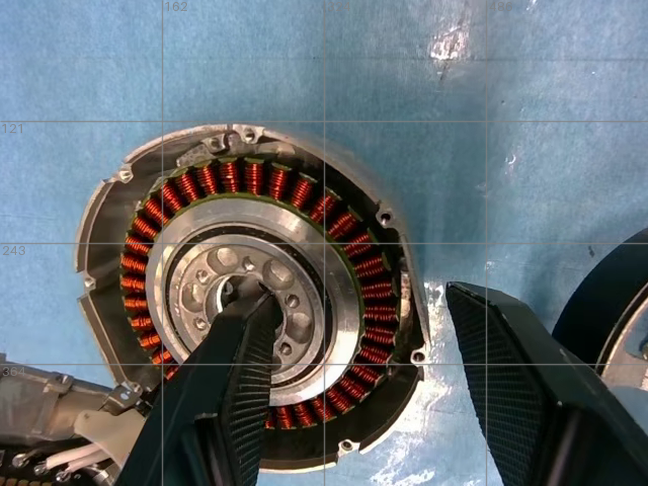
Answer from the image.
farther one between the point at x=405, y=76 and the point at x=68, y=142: The point at x=68, y=142
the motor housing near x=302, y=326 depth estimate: 10 centimeters
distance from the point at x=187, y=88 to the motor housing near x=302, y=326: 8 centimeters
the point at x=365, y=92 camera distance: 11 centimeters
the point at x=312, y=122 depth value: 12 centimeters
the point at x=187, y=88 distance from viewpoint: 12 centimeters
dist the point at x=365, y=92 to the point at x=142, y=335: 10 centimeters
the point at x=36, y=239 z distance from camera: 15 centimeters
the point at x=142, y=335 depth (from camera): 12 centimeters
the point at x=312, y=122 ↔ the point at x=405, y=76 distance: 3 centimeters
